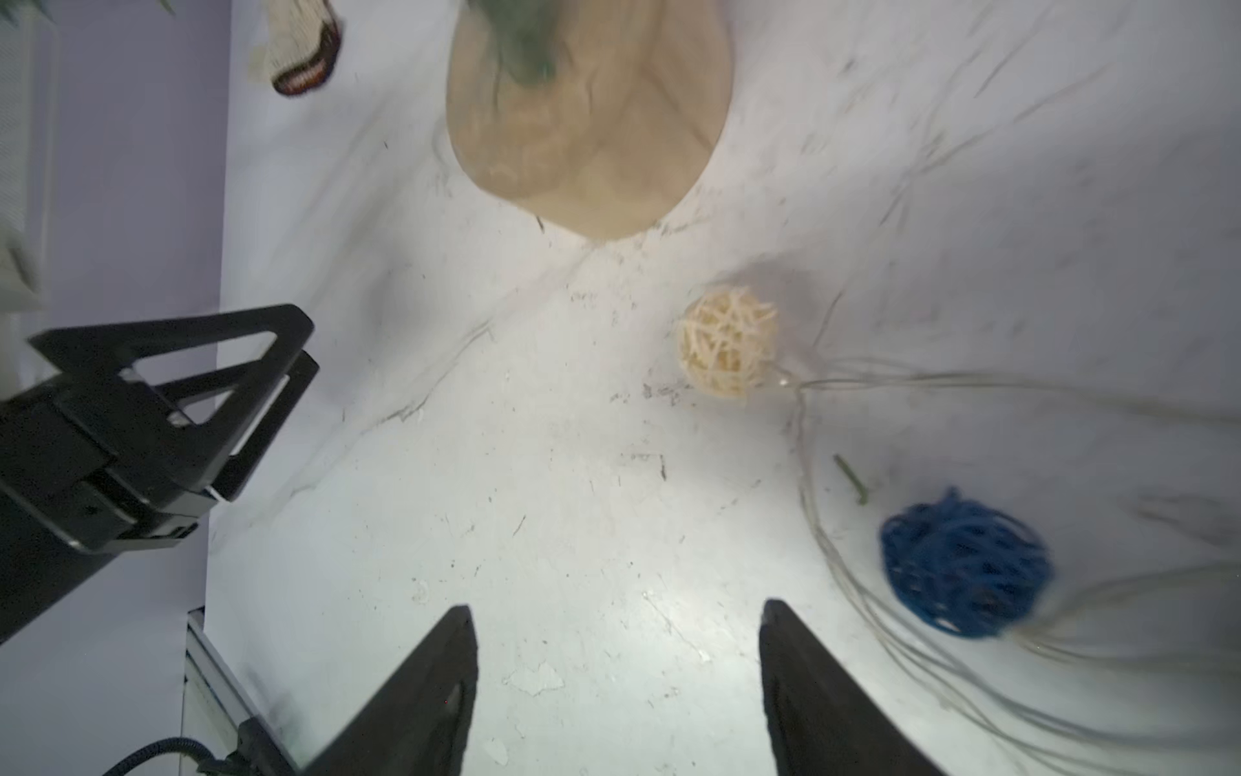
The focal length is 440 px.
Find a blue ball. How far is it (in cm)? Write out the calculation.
Position in the image: (967, 564)
Endpoints: (925, 621), (992, 509)
Size in pixels = sqrt((992 - 925)^2 + (621 - 509)^2) = 131 px
Real size: about 2.9 cm
Distance from the camera = focal length * real size / size in pixels = 440 * 2.9 / 131 = 9.7 cm
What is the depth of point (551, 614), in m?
0.20
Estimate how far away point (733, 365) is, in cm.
13.3
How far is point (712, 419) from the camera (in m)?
0.15
